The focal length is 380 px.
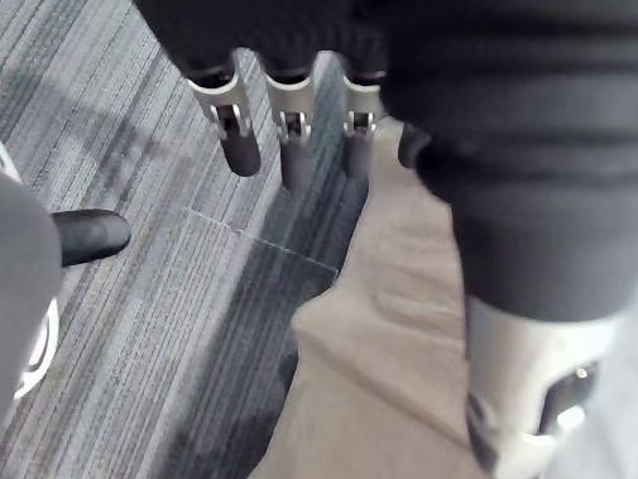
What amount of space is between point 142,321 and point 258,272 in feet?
0.605

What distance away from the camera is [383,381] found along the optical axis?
32.3 centimetres

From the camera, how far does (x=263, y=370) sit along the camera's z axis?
0.646 m

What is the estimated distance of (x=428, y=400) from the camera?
28.4 centimetres

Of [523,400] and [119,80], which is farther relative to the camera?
[119,80]

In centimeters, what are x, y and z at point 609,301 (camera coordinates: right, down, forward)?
(4.7, 1.0, 6.0)

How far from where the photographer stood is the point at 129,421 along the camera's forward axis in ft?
1.809

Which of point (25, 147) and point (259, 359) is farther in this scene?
point (259, 359)

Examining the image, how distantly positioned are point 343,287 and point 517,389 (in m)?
0.367

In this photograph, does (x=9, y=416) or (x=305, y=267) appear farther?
(x=305, y=267)

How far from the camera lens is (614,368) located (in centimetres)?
21.3

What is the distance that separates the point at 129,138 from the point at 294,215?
0.906 ft

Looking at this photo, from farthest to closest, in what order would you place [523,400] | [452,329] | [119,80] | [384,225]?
1. [119,80]
2. [384,225]
3. [452,329]
4. [523,400]

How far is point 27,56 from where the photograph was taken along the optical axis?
0.501m

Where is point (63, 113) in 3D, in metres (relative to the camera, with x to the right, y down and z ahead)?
(-0.334, -0.166, 0.518)

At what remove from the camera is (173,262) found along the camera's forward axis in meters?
0.581

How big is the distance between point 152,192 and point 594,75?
0.594 metres

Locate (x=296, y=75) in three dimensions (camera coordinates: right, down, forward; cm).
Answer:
(-0.7, -5.2, 12.1)

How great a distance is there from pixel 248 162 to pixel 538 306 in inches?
5.25

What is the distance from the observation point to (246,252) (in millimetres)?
635

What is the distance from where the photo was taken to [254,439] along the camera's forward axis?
2.094 ft

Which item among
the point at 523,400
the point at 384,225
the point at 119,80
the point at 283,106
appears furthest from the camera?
the point at 119,80
